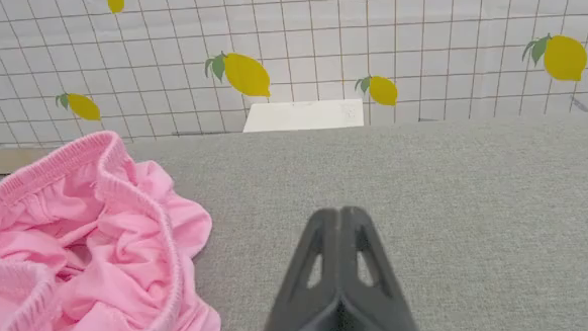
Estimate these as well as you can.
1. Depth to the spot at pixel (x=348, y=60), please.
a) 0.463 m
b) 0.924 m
b
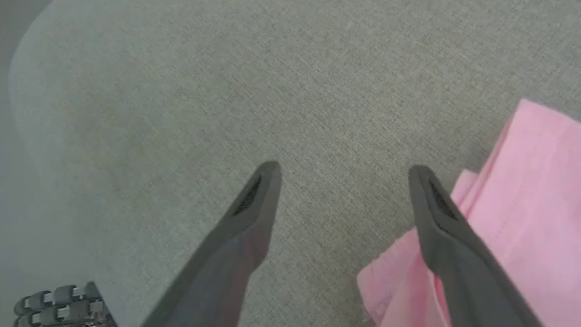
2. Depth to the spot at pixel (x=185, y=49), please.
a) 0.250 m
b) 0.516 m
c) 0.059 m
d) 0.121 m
a
